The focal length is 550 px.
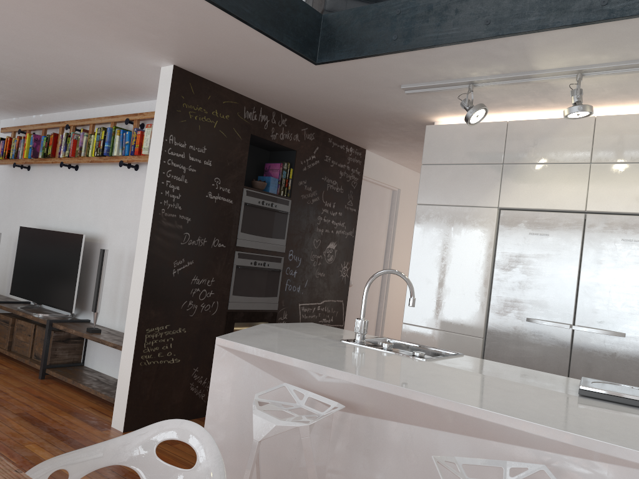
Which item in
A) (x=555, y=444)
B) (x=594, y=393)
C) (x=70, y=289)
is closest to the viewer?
(x=555, y=444)

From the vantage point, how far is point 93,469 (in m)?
1.76

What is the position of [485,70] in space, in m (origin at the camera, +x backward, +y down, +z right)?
(-3.18, -0.97, 0.95)

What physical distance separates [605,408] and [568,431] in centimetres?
41

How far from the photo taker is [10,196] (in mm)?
6273

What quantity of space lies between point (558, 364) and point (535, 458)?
194cm

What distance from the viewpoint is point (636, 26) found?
2.46 meters

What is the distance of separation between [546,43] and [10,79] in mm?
4273

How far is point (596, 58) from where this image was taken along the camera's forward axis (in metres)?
2.84

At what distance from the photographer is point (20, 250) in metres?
5.58

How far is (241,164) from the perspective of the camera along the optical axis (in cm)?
435

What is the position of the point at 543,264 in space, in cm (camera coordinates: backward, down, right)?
(-365, 16, 148)

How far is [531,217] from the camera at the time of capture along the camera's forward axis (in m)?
3.73

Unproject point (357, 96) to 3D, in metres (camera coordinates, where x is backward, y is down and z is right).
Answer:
(-3.99, -1.03, 0.27)

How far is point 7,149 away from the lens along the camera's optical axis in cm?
602

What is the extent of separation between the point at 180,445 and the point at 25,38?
285 centimetres

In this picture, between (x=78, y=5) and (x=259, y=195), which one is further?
(x=259, y=195)

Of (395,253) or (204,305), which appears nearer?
(204,305)

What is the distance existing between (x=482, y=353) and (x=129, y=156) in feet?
10.6

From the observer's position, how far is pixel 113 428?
3741 millimetres

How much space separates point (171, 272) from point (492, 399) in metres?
2.55

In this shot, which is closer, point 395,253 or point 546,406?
point 546,406

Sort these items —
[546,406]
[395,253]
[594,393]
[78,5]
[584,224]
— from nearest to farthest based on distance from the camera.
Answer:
1. [546,406]
2. [594,393]
3. [78,5]
4. [584,224]
5. [395,253]
